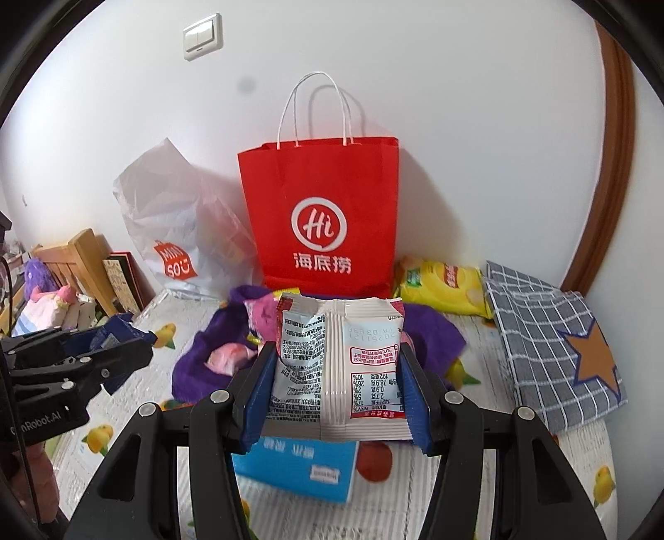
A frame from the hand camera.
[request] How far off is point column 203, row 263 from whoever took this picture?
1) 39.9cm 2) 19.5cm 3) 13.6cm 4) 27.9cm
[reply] 1
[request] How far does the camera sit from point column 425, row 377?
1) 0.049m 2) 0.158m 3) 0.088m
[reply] 3
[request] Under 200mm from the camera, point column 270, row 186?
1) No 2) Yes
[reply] 1
